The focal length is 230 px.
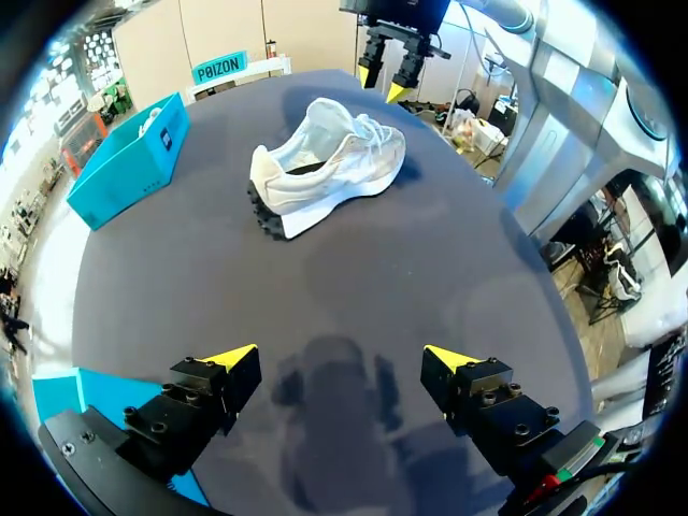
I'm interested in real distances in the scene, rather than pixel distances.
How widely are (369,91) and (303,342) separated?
0.773 m

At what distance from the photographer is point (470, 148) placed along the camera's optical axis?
1.756 metres

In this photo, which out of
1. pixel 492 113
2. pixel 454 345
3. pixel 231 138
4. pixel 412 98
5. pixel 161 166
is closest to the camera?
pixel 454 345

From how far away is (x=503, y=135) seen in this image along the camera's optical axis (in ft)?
5.198

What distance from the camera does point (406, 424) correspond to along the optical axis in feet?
0.646

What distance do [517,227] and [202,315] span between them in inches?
21.28

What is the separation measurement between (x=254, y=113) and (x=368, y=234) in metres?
0.534

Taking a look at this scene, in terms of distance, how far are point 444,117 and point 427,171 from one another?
236.4 centimetres

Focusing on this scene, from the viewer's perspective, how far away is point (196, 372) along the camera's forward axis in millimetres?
64

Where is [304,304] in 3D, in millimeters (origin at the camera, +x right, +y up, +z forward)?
(-44, -49, 263)

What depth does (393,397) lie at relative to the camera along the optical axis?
0.698 feet

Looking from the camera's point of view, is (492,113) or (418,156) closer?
(418,156)

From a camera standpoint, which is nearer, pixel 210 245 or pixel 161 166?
pixel 210 245

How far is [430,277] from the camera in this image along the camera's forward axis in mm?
283

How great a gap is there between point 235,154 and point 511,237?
57.1 centimetres

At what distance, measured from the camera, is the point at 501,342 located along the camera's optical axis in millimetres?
238

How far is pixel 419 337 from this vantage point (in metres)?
0.246

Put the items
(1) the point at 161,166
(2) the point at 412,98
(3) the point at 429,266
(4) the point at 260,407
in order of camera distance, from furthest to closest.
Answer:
(2) the point at 412,98
(1) the point at 161,166
(3) the point at 429,266
(4) the point at 260,407

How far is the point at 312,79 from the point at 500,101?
2.169 m

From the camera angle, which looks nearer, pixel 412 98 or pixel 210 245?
pixel 210 245

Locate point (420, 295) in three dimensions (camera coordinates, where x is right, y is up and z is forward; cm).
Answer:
(9.8, -4.0, 27.1)

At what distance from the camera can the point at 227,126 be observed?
0.488 metres

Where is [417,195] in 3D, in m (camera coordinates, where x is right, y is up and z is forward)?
(0.127, 0.115, 0.355)
